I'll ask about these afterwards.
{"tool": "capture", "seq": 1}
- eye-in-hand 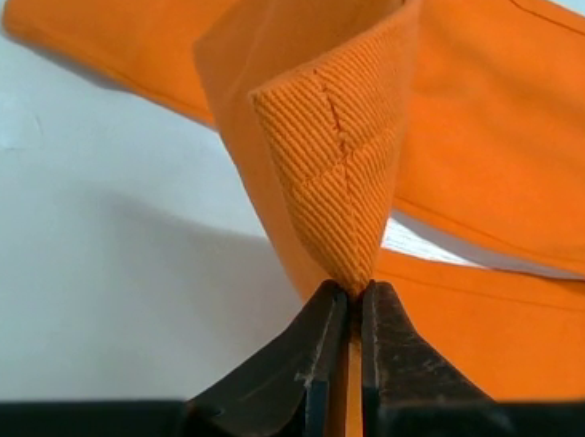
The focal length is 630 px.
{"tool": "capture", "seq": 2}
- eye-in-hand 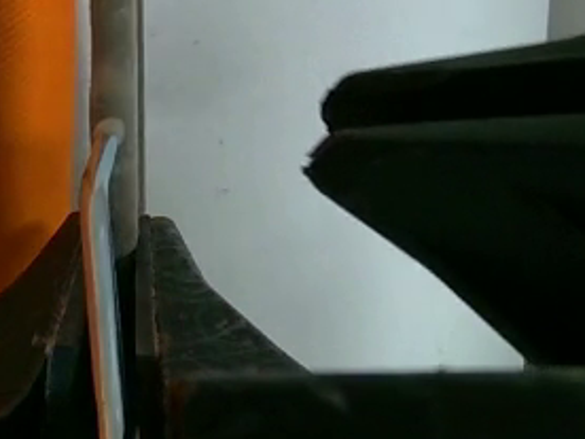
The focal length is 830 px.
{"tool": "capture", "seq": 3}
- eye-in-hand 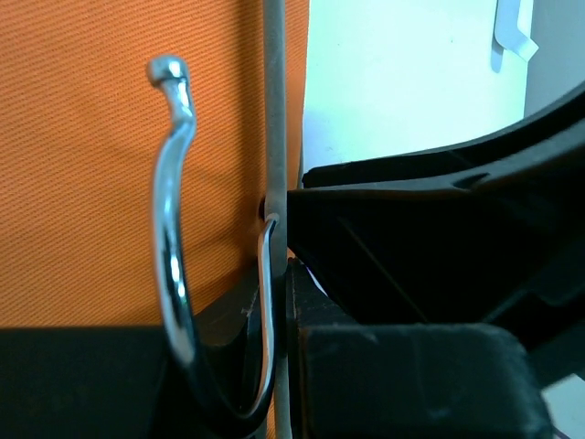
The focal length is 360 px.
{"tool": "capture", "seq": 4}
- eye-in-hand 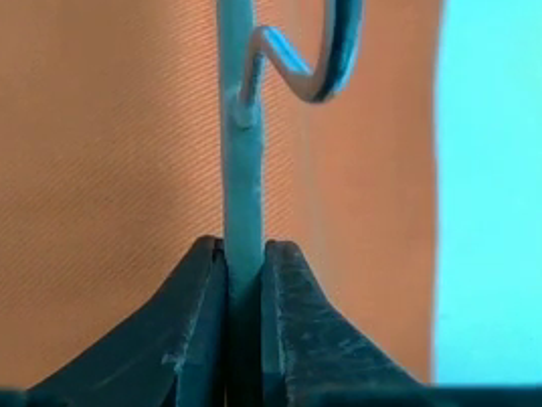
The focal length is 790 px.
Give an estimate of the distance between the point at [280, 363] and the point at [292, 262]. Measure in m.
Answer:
0.041 m
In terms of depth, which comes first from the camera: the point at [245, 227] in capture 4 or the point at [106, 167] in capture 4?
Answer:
the point at [245, 227] in capture 4
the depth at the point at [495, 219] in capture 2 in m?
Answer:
0.151 m
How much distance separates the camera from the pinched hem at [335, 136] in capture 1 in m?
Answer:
0.127 m
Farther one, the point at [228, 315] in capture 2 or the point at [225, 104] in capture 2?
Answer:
the point at [225, 104] in capture 2
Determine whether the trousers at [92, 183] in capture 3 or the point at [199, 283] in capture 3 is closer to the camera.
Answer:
the trousers at [92, 183] in capture 3
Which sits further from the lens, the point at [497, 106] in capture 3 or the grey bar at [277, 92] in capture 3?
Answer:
the point at [497, 106] in capture 3
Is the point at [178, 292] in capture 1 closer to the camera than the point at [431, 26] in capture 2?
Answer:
no
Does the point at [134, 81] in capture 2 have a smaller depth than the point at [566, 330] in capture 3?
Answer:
no
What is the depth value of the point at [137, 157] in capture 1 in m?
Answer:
0.448 m
